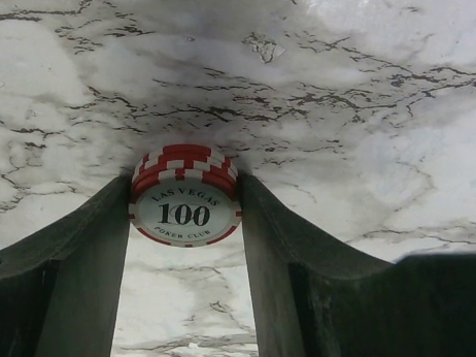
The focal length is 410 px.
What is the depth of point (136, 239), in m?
0.175
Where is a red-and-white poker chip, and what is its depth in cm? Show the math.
Pixel: (183, 195)
Endpoints: (131, 196), (236, 196)
Size in pixels = 236 - 131 = 105 px
Actual size: about 3.6 cm
Depth = focal length * actual size / size in pixels = 410 * 3.6 / 105 = 14.1 cm
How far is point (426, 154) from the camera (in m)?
0.140
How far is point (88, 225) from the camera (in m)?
0.096
